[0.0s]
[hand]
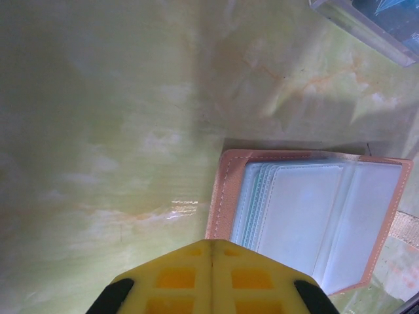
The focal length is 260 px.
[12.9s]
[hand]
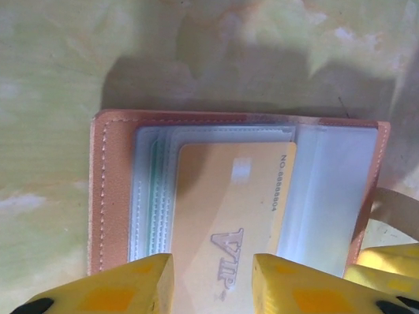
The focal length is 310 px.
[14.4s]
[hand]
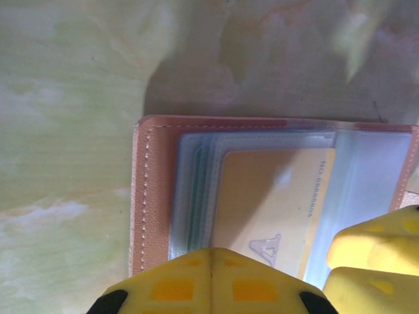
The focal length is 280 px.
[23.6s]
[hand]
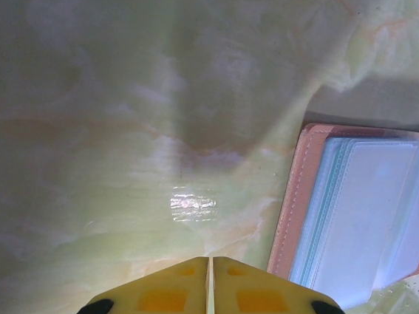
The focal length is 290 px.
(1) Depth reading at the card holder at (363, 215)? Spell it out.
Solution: fourteen centimetres
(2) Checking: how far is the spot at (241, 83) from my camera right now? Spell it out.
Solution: ten centimetres
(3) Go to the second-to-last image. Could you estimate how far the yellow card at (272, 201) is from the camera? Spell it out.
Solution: eleven centimetres
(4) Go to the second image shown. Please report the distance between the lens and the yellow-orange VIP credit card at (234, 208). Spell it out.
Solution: twelve centimetres
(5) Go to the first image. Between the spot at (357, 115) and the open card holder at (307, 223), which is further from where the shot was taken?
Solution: the spot at (357, 115)
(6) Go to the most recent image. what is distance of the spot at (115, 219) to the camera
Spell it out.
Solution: nine centimetres
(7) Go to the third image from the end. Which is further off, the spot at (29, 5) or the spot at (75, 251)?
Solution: the spot at (75, 251)
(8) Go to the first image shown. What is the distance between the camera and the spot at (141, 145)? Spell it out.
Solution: nine centimetres
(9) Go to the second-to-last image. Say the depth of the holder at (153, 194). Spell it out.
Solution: nine centimetres
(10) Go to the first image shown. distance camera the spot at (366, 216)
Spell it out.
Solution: seventeen centimetres
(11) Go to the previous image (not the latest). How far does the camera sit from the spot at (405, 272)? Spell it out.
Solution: nine centimetres
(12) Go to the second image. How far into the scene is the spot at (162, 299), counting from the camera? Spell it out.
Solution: eight centimetres
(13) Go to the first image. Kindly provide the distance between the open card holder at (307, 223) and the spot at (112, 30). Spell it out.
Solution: twelve centimetres
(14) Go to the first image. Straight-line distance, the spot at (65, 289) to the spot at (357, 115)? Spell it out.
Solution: seventeen centimetres
